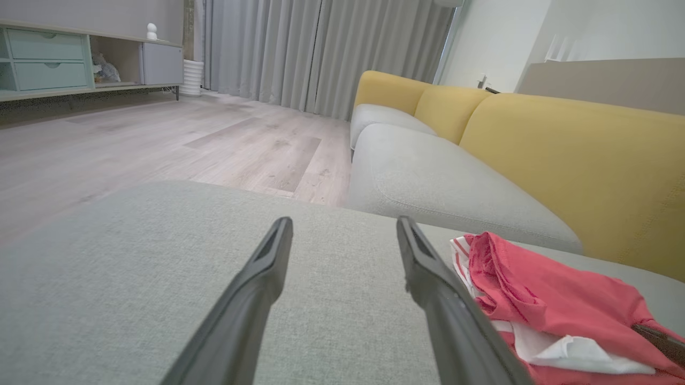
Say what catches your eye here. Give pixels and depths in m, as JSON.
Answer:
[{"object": "low cabinet", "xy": [81, 59], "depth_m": 1.444}, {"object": "yellow-backed sofa", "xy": [535, 139], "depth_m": 0.946}, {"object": "garment", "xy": [546, 299], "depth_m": 0.217}]

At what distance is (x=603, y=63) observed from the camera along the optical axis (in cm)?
103.8

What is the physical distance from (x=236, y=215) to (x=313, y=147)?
1.749 m

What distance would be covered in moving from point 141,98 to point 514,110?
281.9cm

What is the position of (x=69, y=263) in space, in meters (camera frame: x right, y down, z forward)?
(-0.230, 0.051, 0.210)

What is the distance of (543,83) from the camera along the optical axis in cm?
137.8

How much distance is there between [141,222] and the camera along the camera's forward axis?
279 mm

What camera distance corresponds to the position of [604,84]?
1015mm

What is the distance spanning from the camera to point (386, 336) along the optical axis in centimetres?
20.2

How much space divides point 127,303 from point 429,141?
4.090 ft

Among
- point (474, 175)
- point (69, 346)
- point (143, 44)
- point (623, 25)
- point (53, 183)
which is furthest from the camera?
point (143, 44)

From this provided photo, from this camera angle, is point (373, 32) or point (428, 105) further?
point (373, 32)

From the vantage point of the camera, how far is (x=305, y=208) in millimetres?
388

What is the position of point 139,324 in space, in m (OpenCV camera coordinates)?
(-0.139, 0.084, 0.174)

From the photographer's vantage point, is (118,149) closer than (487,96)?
Yes

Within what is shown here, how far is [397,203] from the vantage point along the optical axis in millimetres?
583

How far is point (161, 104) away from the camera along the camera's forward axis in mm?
2220

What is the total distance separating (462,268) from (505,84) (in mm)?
1944
